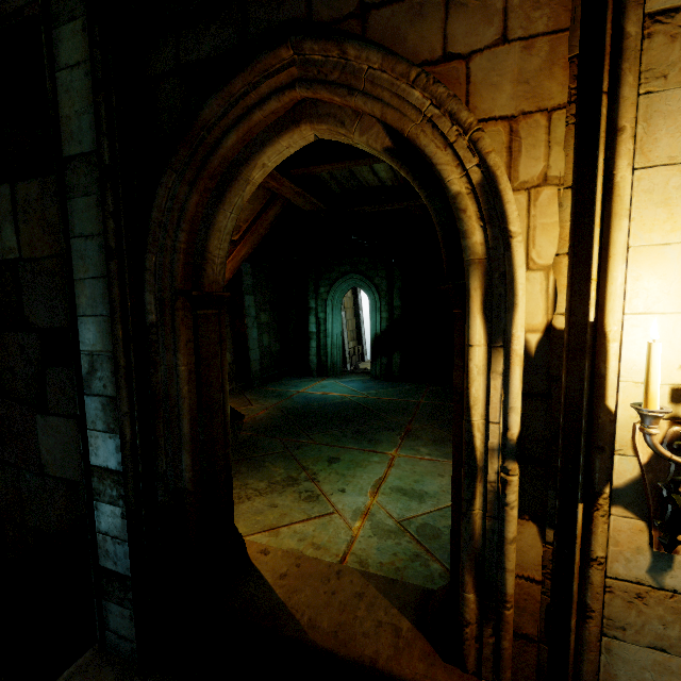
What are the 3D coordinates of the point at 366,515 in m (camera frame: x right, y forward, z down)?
(0.38, 4.93, 2.53)

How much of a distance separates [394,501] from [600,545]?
3.90 meters

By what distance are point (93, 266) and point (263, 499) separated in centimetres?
413

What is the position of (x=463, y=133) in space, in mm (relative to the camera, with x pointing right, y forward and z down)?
(678, 1878, -1141)

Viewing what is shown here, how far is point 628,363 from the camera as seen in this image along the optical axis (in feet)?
5.25

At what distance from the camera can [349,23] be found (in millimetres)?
2064

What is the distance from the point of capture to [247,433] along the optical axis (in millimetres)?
8188

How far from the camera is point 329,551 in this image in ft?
13.8

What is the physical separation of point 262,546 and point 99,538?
4.80 feet

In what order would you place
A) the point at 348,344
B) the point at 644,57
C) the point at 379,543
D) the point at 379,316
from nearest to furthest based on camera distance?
the point at 644,57, the point at 379,543, the point at 379,316, the point at 348,344

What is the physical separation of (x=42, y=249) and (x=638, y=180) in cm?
463

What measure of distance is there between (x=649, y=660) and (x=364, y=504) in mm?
3803

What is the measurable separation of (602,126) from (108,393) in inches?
146

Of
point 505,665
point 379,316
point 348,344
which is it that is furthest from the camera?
point 348,344

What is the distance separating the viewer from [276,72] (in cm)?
224

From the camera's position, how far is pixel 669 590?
163cm

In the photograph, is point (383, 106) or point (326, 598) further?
point (326, 598)

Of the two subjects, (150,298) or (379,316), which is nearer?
(150,298)

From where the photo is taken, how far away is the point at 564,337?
5.92 ft

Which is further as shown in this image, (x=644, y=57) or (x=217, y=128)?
(x=217, y=128)

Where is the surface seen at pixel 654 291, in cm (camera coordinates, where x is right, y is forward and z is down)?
(142, 154, -22)

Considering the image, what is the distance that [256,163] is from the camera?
8.55ft

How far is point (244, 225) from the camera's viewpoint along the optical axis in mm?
5090
